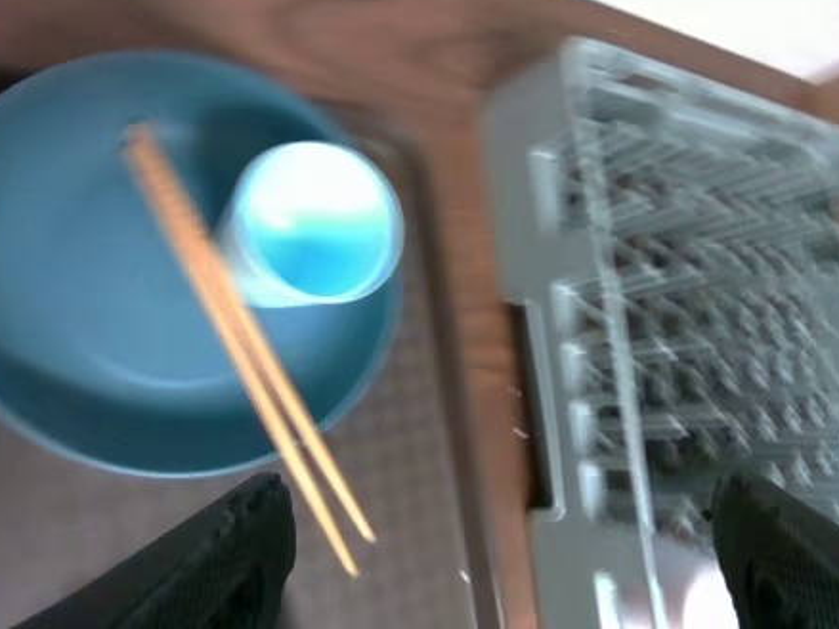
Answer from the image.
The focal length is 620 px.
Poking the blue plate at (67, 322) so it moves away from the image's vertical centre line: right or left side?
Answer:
right
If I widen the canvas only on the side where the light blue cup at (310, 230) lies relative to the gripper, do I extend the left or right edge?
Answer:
left
